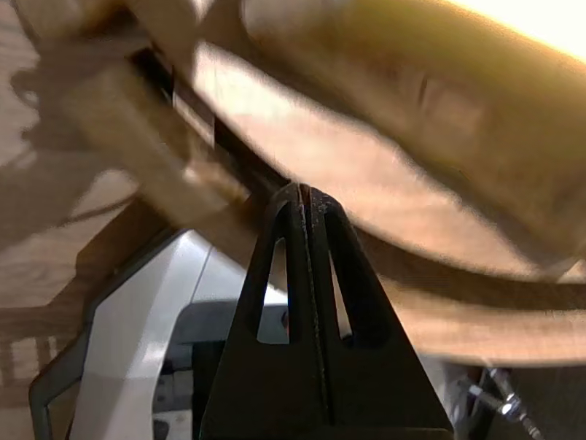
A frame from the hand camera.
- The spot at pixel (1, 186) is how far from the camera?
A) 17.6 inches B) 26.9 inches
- B)
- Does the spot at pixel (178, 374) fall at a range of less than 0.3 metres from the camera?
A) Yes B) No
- B)
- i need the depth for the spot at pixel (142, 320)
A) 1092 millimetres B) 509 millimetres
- B)
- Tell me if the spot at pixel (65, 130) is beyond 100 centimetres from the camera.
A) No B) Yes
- A)
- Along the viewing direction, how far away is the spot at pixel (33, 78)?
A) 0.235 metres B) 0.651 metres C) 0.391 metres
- B)
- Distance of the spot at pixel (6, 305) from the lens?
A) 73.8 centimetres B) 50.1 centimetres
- A)
